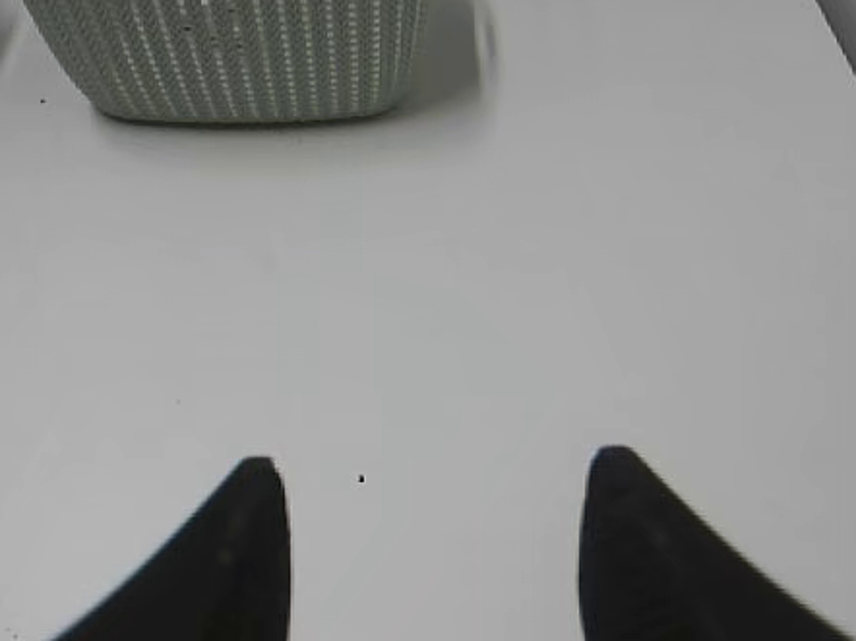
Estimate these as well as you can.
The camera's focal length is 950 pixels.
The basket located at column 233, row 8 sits 36.5 centimetres from the gripper's fingertips.
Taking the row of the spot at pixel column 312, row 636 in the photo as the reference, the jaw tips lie above it.
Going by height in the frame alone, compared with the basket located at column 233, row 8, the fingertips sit lower.
